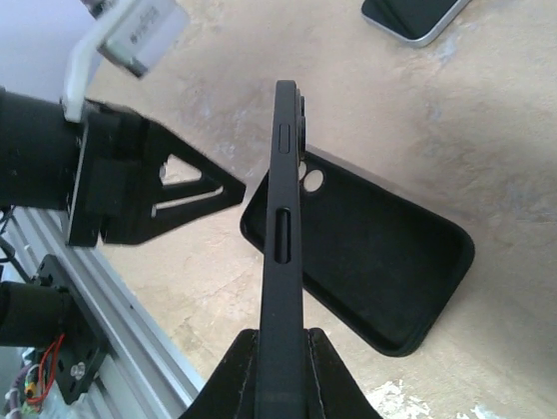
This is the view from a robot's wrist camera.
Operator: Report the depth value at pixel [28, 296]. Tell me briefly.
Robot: In this image, the depth of pixel [28, 296] is roughly 37.8 centimetres.
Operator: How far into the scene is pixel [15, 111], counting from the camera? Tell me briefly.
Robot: The distance between the lens and pixel [15, 111] is 17.7 centimetres.
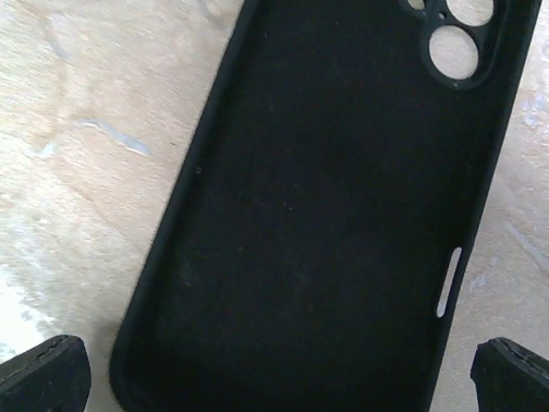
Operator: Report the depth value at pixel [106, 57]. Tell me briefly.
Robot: In this image, the depth of pixel [106, 57] is roughly 10.9 centimetres.
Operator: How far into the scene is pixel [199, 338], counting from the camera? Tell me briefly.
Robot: The distance between the lens and pixel [199, 338] is 10.5 centimetres.
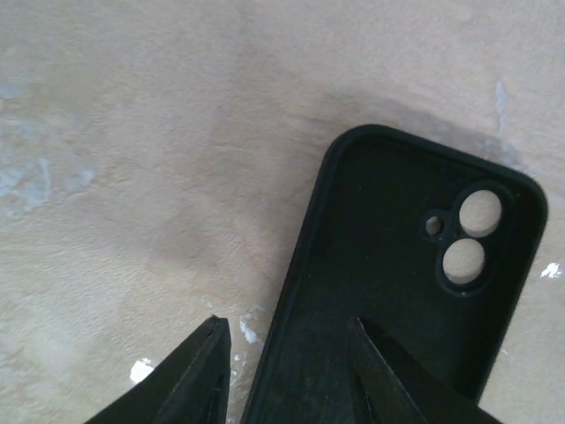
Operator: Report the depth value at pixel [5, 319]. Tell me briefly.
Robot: In this image, the depth of pixel [5, 319] is roughly 11.3 centimetres.
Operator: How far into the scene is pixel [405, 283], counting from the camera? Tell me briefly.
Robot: The distance between the lens and pixel [405, 283] is 12.0 centimetres.
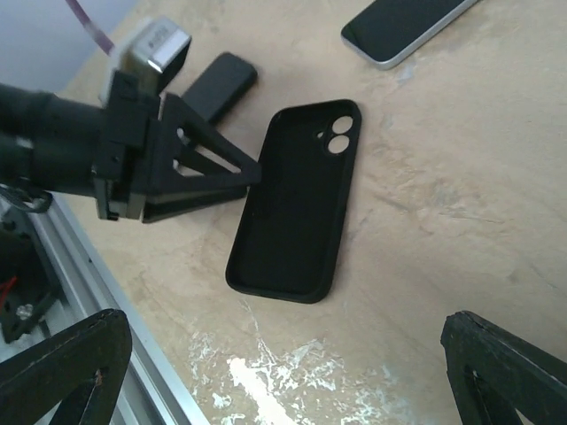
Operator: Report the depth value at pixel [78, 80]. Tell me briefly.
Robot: In this image, the depth of pixel [78, 80] is roughly 54.8 centimetres.
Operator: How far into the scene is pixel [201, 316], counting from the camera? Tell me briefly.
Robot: The distance between the lens and pixel [201, 316] is 24.7 centimetres.
